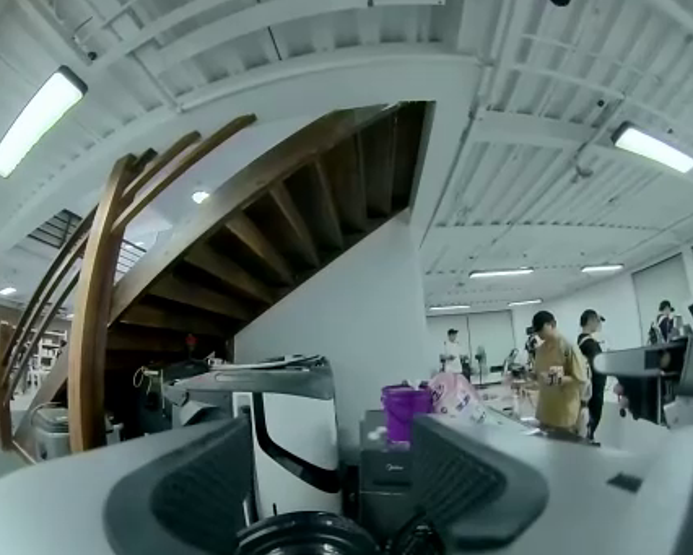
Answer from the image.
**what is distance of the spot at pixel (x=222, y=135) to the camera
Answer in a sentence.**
The estimated depth of the spot at pixel (x=222, y=135) from the camera is 114.1 cm.

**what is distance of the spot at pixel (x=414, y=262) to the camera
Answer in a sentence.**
The estimated depth of the spot at pixel (x=414, y=262) from the camera is 232.1 cm.

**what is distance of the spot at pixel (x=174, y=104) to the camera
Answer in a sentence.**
The estimated depth of the spot at pixel (x=174, y=104) from the camera is 98.5 cm.

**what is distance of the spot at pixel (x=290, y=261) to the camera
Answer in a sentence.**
The estimated depth of the spot at pixel (x=290, y=261) from the camera is 206.3 cm.

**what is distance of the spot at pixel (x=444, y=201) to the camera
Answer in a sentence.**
The estimated depth of the spot at pixel (x=444, y=201) from the camera is 206.7 cm.

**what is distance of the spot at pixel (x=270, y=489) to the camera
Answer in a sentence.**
The estimated depth of the spot at pixel (x=270, y=489) from the camera is 65.8 cm.

